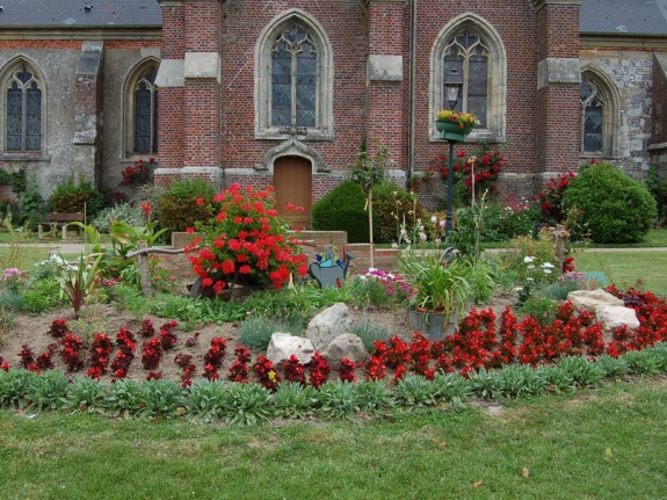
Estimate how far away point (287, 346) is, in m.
5.277
